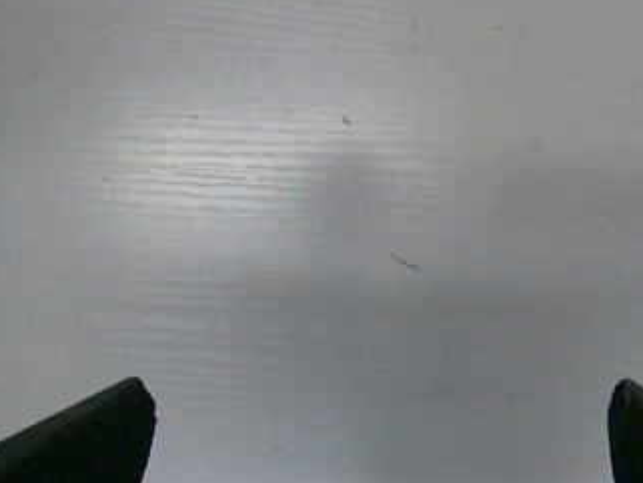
Is point (497, 315) more than 80 centimetres from where the picture was taken?
Answer: no
Is point (617, 219) more than 16 centimetres from where the picture was taken?
Answer: yes
Is point (333, 319) more than 60 centimetres from where the picture was taken?
Answer: no
Is point (253, 273) more than 40 centimetres from where the picture was taken?
Answer: no
